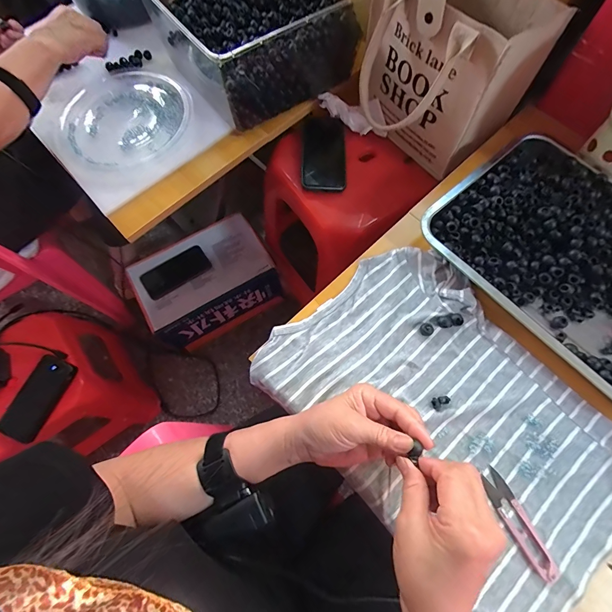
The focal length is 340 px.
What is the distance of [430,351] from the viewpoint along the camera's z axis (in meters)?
0.404

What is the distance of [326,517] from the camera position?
492mm

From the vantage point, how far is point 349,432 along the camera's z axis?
317mm

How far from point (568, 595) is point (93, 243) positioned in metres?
1.092

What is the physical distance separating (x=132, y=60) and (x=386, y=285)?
63.9 centimetres

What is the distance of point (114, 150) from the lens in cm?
56.5

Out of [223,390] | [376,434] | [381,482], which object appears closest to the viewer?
[376,434]

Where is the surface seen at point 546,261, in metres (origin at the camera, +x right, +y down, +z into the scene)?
(0.299, -0.056, 0.420)

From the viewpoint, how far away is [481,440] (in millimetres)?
368

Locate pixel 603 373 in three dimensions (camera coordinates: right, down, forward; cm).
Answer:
(33.3, 7.5, 37.9)

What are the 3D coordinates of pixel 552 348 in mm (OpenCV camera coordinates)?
(281, 49, 386)

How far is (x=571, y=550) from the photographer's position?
331 mm

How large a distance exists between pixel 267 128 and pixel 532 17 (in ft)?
1.288

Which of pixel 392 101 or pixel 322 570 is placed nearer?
pixel 322 570

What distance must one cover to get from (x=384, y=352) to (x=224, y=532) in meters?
0.253

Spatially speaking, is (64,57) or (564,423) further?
(64,57)

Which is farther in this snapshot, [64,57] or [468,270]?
[64,57]

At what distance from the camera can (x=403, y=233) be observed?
475 millimetres

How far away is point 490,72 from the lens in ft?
1.383

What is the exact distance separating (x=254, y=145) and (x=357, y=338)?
0.393 meters

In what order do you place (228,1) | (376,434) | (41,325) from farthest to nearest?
(41,325), (228,1), (376,434)

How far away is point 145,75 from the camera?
0.628 meters

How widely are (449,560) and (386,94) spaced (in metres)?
0.633
